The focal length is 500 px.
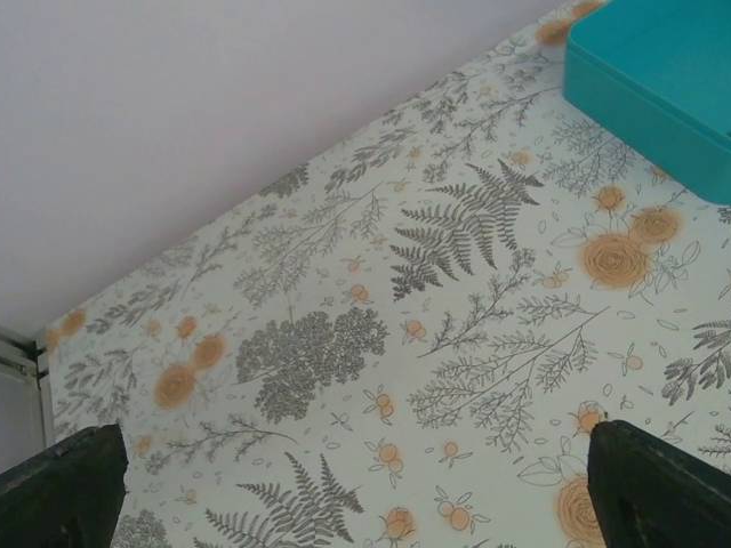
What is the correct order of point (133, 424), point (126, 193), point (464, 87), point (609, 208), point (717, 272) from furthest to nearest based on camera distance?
point (464, 87) → point (126, 193) → point (133, 424) → point (609, 208) → point (717, 272)

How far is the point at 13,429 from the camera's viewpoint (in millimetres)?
457

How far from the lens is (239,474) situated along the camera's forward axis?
0.36 m

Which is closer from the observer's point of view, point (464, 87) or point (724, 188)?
point (724, 188)

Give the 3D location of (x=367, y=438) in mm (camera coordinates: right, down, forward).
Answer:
(1, 117, 350)

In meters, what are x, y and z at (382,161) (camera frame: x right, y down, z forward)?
(0.015, -0.108, 0.478)

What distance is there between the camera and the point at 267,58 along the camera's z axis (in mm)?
424

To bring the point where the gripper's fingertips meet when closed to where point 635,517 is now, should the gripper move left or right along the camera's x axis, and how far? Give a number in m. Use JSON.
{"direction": "right", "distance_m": 0.046}

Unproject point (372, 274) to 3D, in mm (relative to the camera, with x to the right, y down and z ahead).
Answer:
(6, 0, 417)

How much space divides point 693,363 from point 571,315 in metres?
0.08

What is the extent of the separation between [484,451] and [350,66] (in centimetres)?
35.6

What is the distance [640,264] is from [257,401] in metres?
0.30

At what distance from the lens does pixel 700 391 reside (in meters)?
0.31

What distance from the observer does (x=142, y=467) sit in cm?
38.8

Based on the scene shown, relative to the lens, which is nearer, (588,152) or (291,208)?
(588,152)

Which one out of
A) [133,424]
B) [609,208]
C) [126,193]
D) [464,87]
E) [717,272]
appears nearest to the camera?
[717,272]

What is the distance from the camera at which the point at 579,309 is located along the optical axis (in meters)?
0.35

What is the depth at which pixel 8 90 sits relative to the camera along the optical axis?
349 mm

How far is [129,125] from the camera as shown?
1.347 ft

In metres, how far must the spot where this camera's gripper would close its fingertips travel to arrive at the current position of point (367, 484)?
0.26

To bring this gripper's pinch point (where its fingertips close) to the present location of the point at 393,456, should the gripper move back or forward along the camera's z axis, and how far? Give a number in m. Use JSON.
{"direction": "forward", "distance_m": 0.244}

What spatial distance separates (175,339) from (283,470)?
0.543ft

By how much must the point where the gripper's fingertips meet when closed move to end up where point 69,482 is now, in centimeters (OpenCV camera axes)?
(-4.5, -0.1, -1.9)

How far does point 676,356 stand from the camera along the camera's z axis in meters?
0.32

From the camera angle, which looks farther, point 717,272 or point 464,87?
point 464,87

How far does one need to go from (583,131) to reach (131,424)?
458 millimetres
